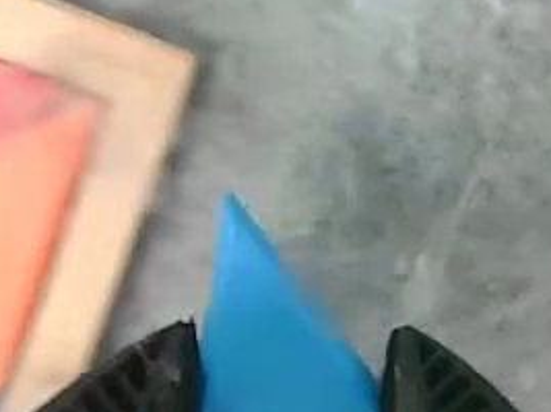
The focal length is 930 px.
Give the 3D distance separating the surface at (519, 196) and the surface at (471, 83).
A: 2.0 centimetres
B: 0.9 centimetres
A: 2.0 centimetres
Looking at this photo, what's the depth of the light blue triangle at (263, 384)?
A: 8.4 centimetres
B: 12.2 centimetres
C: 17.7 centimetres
B: 12.2 centimetres
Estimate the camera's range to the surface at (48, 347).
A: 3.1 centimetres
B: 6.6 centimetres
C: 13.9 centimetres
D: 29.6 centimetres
C: 13.9 centimetres
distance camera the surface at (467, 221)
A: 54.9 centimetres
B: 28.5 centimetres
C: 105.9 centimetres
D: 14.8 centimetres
D: 14.8 centimetres
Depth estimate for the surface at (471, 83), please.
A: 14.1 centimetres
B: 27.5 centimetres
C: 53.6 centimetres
A: 14.1 centimetres
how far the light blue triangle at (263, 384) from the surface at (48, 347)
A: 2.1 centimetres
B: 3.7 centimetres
B: 3.7 centimetres
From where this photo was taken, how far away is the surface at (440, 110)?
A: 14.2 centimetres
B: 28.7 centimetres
A: 14.2 centimetres
